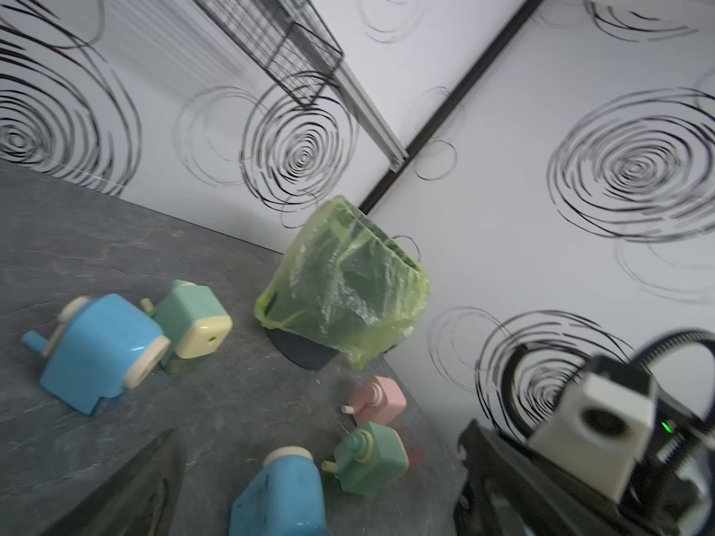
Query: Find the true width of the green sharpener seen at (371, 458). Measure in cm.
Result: ~9.7 centimeters
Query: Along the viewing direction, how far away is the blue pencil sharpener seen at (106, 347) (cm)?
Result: ~23.8 centimeters
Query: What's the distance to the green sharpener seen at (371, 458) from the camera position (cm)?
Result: ~37.2 centimeters
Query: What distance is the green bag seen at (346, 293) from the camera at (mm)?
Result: ~415 millimeters
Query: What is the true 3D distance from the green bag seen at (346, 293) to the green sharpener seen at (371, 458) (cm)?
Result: ~19.6 centimeters
